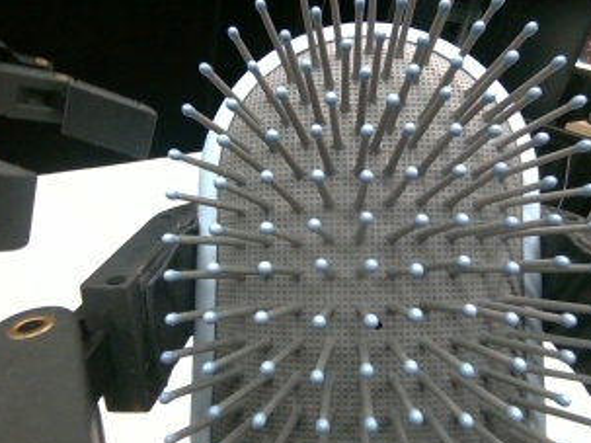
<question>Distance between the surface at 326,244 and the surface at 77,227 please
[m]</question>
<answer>0.366 metres</answer>
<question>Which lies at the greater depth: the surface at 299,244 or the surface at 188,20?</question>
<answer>The surface at 188,20</answer>
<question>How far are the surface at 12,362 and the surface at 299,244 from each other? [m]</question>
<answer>0.047 metres</answer>
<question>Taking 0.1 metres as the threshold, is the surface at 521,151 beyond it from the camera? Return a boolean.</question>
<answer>False</answer>
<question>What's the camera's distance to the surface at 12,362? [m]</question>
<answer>0.056 metres</answer>
